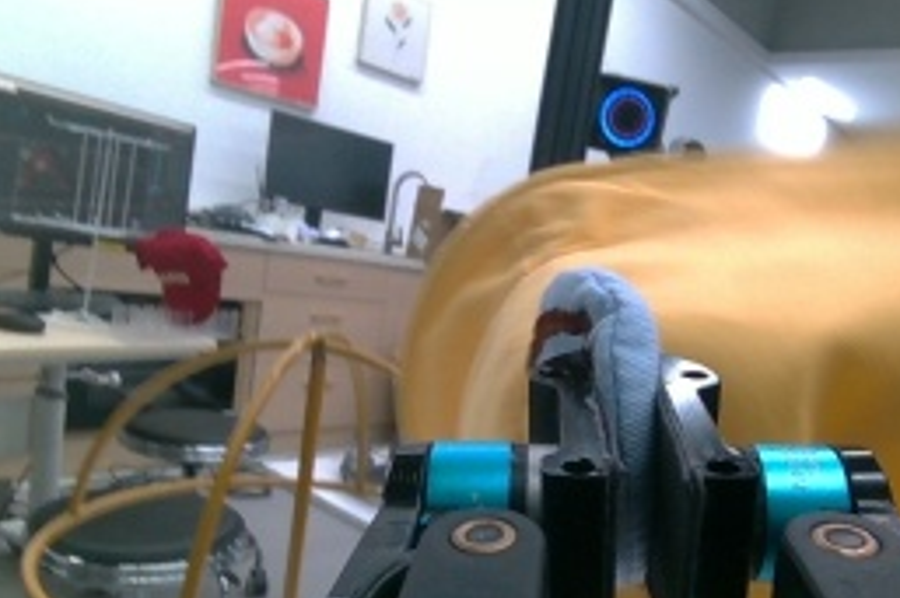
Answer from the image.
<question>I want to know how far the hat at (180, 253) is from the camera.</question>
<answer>Depth: 159.2cm.</answer>
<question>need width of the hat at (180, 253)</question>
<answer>About 14.7cm, judging by the image.</answer>
